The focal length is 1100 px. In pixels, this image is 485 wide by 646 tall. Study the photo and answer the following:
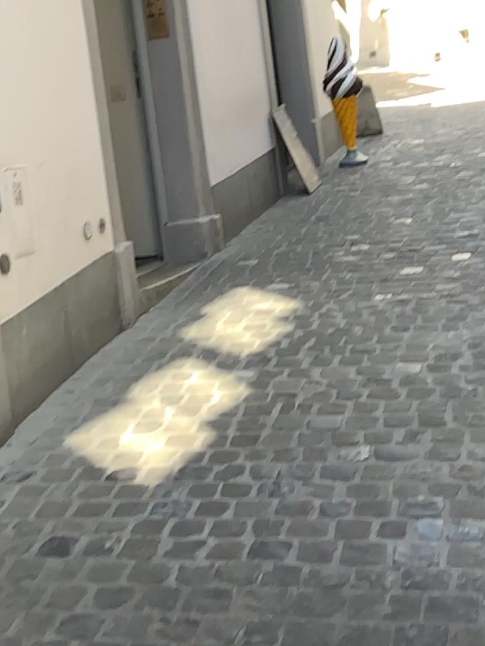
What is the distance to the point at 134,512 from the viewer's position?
2.90 m

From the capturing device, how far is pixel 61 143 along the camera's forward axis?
13.5ft

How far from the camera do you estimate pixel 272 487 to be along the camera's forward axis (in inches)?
116

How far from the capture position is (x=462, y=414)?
3231mm

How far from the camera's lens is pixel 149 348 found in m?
4.24

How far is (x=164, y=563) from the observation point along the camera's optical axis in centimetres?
263

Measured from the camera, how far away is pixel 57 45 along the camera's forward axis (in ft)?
13.3

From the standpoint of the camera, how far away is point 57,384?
3975 mm

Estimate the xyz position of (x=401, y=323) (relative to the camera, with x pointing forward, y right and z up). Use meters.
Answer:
(4.16, 0.59, 0.00)

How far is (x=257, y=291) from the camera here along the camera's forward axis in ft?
16.0
